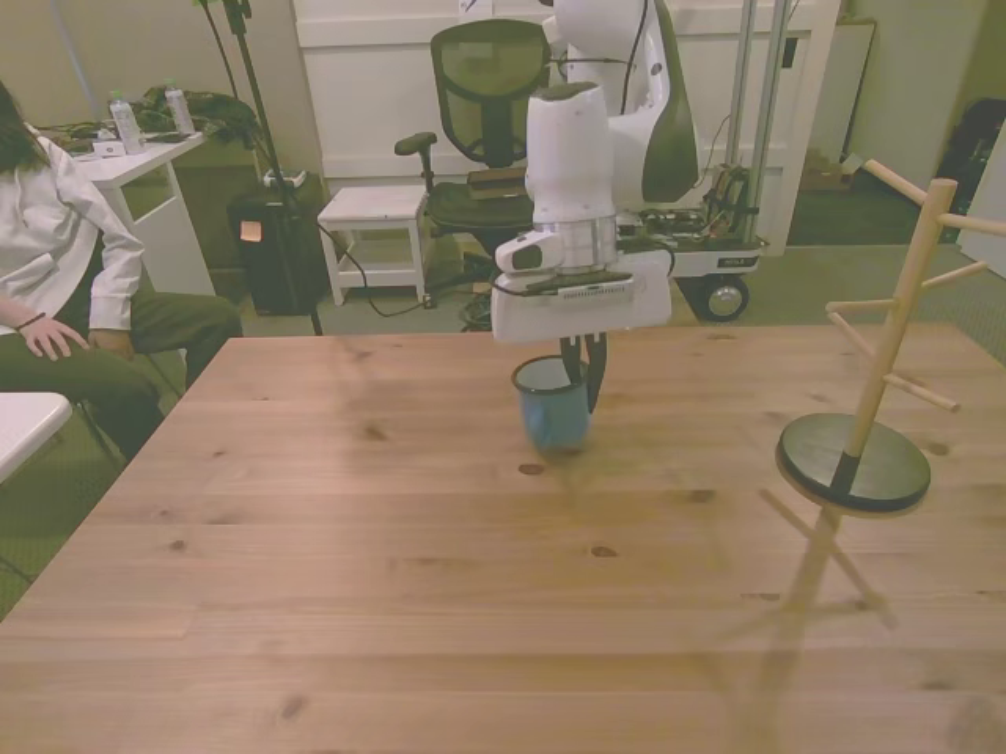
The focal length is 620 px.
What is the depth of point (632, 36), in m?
0.72
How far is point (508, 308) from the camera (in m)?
0.67
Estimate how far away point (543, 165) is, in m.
0.61
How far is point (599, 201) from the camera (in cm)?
62.2
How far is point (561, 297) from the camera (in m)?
0.67
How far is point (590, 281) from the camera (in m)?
0.67
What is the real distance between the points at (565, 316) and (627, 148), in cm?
19.0
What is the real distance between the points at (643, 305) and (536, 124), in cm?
22.1
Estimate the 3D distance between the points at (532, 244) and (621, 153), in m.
0.14
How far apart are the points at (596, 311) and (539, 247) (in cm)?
10.0
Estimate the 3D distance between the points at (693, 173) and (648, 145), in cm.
6.0
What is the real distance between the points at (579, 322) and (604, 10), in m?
0.37
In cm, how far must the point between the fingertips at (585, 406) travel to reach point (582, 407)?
1.3
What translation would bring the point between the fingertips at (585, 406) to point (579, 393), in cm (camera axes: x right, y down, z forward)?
-1.0, -1.5, -1.8
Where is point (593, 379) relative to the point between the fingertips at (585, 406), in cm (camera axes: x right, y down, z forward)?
0.6, -3.2, -2.2
